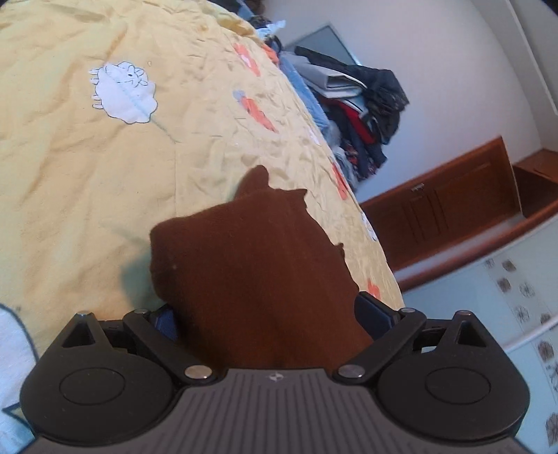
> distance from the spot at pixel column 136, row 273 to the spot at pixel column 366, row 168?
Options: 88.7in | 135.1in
88.7in
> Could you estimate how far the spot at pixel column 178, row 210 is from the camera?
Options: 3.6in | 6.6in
6.6in
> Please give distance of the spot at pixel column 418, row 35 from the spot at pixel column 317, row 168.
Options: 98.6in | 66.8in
98.6in
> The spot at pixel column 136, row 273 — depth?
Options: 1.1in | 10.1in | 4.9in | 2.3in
4.9in
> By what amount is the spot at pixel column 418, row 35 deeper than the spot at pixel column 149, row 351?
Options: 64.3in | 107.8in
64.3in
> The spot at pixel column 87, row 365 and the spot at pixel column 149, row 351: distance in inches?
0.8in
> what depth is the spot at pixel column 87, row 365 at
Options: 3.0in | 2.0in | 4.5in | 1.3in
2.0in
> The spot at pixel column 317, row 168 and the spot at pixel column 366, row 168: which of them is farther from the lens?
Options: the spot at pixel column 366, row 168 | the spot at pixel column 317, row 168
the spot at pixel column 366, row 168
